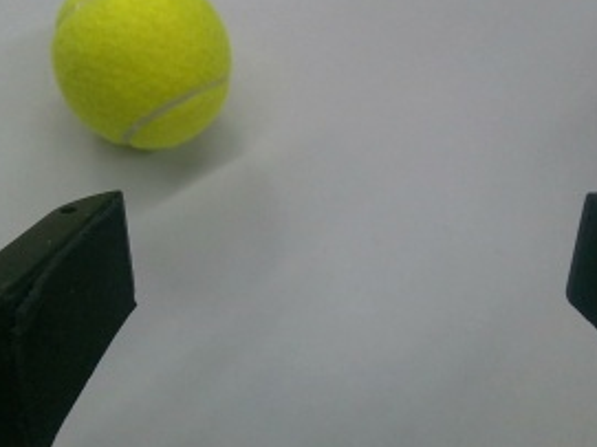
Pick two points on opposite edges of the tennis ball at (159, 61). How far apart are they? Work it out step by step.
True size ≈ 5.9 cm
Opposite edges: (54, 40), (229, 75)
Apparent size = √((229 − 54)² + (75 − 40)²) = 178 px
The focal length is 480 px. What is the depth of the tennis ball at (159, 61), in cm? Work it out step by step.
Depth = focal length × true size ÷ apparent size = 480 × 5.9 ÷ 178 = 15.9 cm
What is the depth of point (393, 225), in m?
0.218
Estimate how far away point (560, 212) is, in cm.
24.4
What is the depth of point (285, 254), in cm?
20.1
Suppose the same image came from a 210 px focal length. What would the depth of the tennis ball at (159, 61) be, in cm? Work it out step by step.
Depth = focal length × true size ÷ apparent size = 210 × 5.9 ÷ 178 = 7.0 cm
